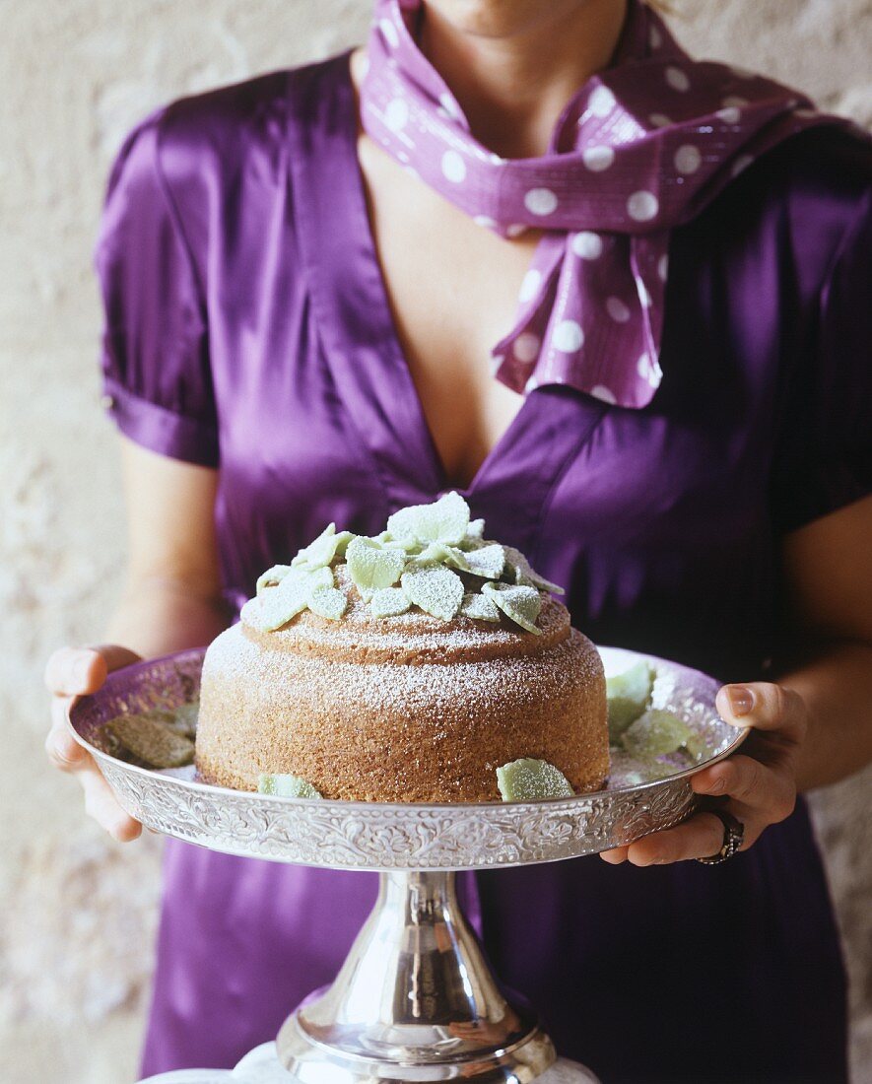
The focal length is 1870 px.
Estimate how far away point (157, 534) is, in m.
1.14
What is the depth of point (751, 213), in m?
1.08
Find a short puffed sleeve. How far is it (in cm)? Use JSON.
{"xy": [154, 312], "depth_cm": 113.6}
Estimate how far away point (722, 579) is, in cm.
106.9
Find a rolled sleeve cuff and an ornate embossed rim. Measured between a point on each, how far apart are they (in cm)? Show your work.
Rolled sleeve cuff: pixel (161, 427), depth ≈ 112.9 cm
Ornate embossed rim: pixel (377, 822), depth ≈ 75.6 cm
Offset in the image plane ≈ 23.1 cm
Depth offset = 112.9 - 75.6 = 37.3 cm
Distance = √(offset in the image plane² + depth offset²) = √(23.1² + 37.3²) = 43.9 cm
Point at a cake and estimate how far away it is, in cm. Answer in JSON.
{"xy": [404, 672], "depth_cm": 83.7}
